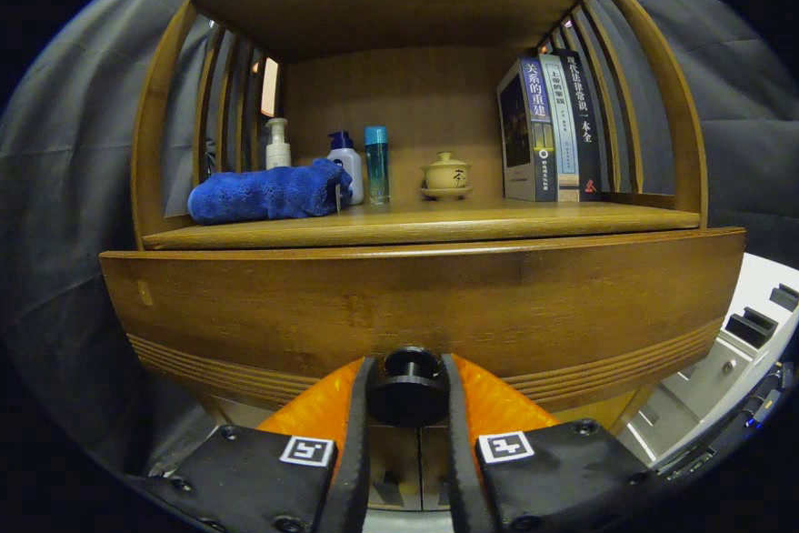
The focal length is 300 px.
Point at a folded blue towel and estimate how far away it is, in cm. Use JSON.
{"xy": [268, 193], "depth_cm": 27.5}
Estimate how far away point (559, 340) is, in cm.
15.0
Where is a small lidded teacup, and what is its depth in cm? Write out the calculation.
Position in the image: (445, 174)
Opposite edges: (424, 175), (468, 175)
Size in pixels = 468 - 424 = 44 px
True size ≈ 7.2 cm
Depth = focal length × true size / size in pixels = 300 × 7.2 / 44 = 49.1 cm
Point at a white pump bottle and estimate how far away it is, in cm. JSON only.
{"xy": [279, 144], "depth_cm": 46.9}
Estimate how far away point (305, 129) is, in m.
0.546
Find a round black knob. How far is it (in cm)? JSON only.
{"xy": [409, 386], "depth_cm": 11.0}
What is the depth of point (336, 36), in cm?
42.3
